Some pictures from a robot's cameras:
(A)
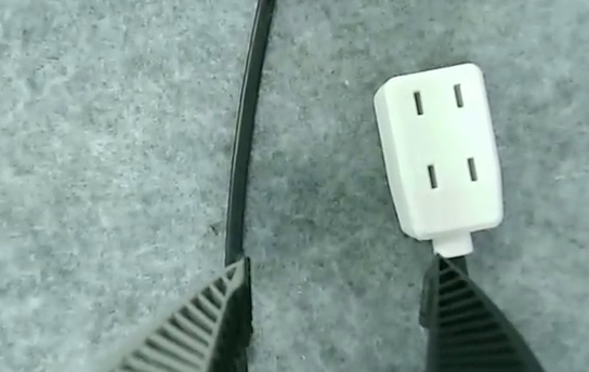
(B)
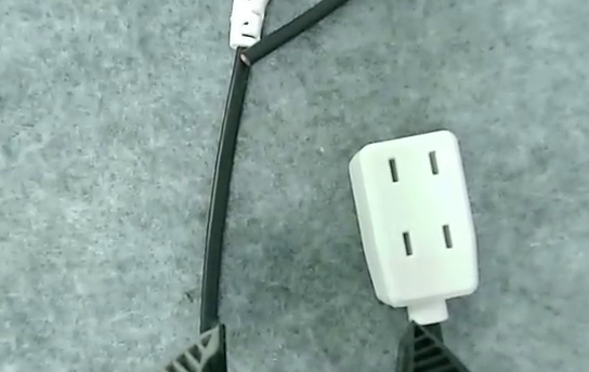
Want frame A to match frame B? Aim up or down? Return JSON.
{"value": "up"}
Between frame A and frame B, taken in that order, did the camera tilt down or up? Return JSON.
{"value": "up"}
